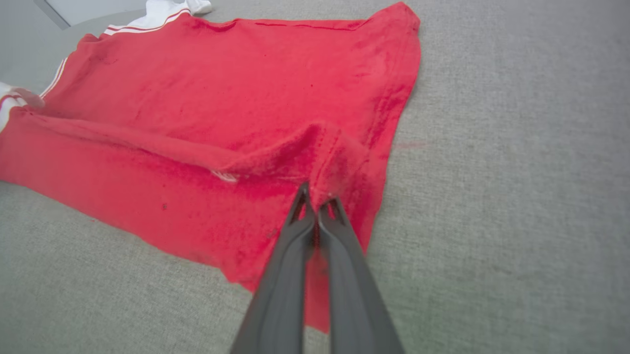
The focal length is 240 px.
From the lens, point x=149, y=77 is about 250 mm away.
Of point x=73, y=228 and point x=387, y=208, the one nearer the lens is point x=387, y=208.
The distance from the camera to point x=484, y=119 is 153 mm.
